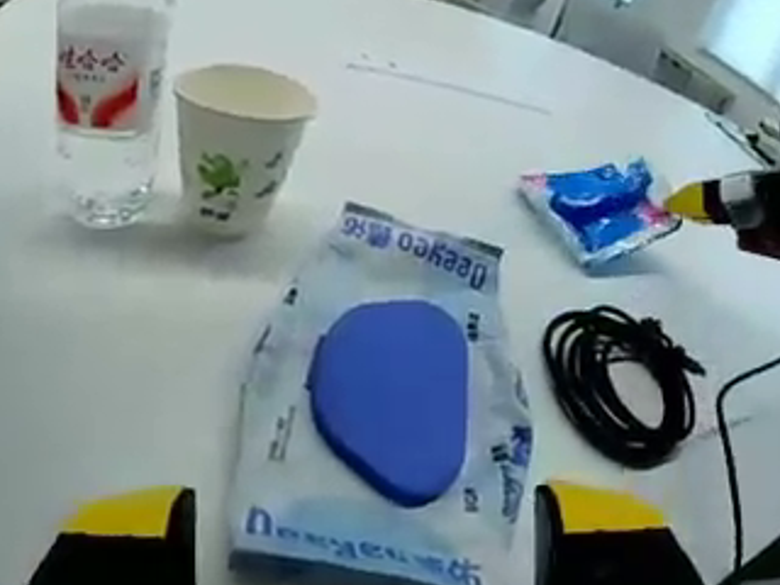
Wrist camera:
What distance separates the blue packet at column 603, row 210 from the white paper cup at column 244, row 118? 295mm
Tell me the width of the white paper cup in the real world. 58mm
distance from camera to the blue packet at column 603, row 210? 384mm
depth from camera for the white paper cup 223mm
